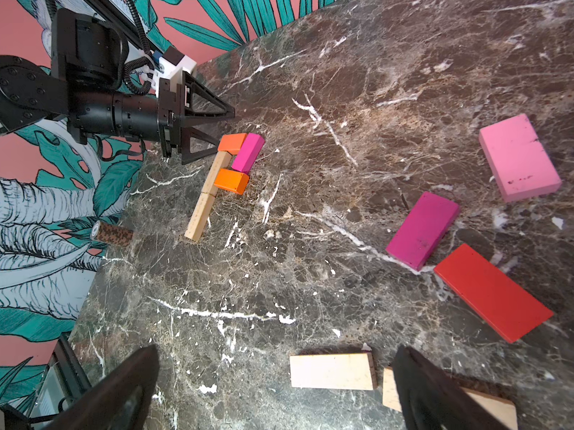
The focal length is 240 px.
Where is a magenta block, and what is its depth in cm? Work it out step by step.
Location: (253, 142)
Edge pixels: (238, 171), (258, 135)
Apparent span = √((258 − 238)² + (171 − 135)²) = 41 px
Actual span ≈ 6.1 cm
Depth = focal length × actual span / apparent span = 240 × 6.1 / 41 = 35.7 cm
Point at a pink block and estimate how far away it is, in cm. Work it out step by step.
Location: (526, 175)
Edge pixels: (503, 120), (534, 196)
Apparent span = √((534 − 503)² + (196 − 120)²) = 82 px
Actual span ≈ 6.2 cm
Depth = focal length × actual span / apparent span = 240 × 6.2 / 82 = 18.1 cm
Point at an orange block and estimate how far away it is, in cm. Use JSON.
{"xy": [232, 181], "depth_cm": 37.4}
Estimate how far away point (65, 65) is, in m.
0.28
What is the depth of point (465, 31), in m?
0.25
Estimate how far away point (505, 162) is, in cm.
18.7
